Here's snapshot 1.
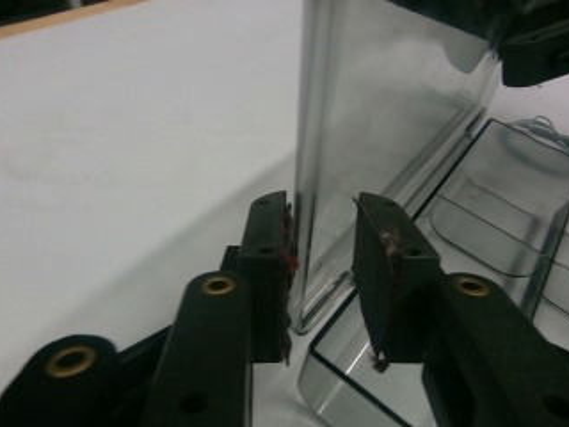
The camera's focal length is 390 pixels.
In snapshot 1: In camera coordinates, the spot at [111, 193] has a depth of 0.21 meters.
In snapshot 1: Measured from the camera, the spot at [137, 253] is 0.19 meters away.
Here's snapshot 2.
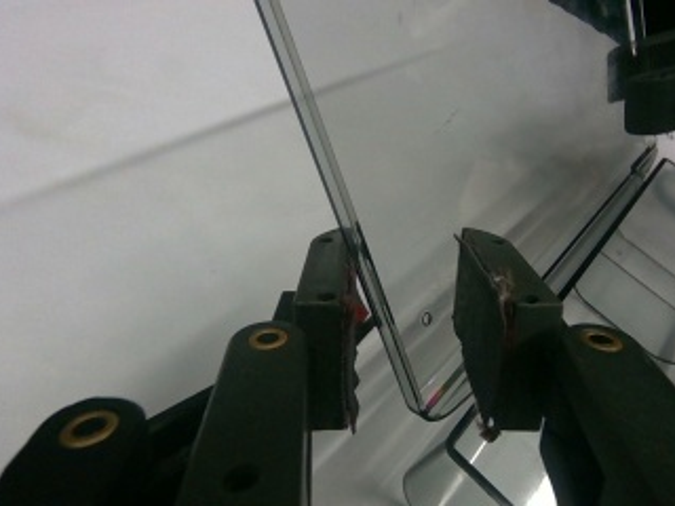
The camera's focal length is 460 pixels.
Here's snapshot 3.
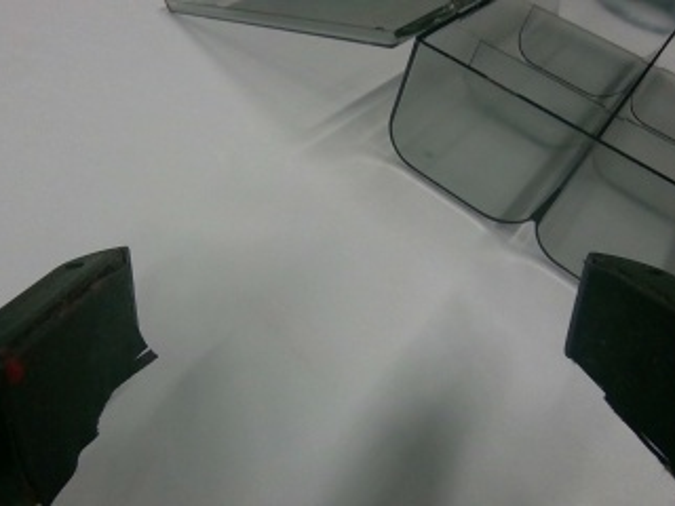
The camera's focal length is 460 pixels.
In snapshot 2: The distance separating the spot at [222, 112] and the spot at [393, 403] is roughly 0.15 meters.
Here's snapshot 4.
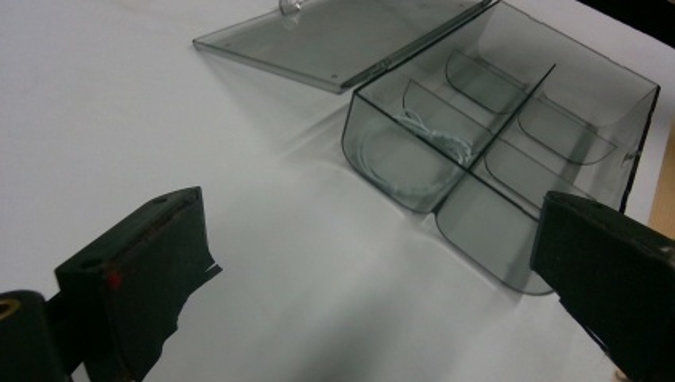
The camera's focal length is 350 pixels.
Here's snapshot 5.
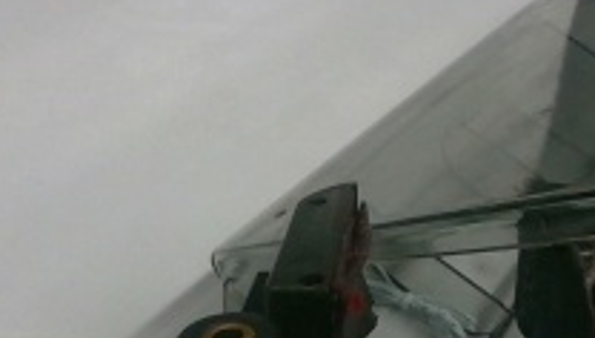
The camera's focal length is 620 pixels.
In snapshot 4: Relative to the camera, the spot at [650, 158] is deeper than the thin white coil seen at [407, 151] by 0.10 meters.
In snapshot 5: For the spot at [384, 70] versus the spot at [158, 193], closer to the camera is the spot at [158, 193].
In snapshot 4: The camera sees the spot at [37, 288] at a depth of 0.13 meters.
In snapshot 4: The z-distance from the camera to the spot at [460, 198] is 0.15 meters.
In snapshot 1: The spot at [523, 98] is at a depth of 0.34 meters.
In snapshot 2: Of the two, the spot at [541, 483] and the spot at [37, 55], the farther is the spot at [37, 55].
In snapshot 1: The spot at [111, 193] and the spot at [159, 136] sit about 0.05 meters from each other.
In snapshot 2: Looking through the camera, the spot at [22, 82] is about 0.20 meters away.
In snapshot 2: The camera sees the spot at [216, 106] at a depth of 0.22 meters.
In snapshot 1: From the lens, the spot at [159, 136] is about 0.25 meters away.
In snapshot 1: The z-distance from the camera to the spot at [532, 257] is 0.19 meters.
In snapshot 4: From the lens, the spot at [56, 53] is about 0.20 meters away.
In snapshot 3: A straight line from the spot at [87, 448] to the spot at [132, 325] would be 0.03 meters long.
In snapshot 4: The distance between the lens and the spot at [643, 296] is 0.06 meters.
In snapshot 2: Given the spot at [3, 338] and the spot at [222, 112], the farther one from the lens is the spot at [222, 112].
